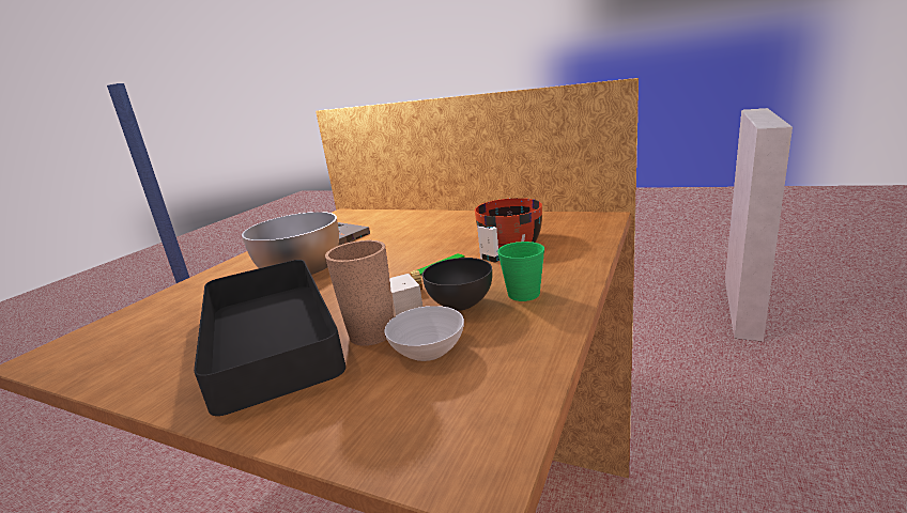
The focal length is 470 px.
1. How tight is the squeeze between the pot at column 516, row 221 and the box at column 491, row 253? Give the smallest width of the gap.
around 2.4 cm
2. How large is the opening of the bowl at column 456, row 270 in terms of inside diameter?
around 11.8 cm
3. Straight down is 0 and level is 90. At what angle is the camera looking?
around 69 degrees
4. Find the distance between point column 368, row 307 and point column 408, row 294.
around 10.2 cm
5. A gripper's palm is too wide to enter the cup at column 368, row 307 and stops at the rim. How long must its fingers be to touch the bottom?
around 14.1 cm
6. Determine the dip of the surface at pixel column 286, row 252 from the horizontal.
around 83 degrees
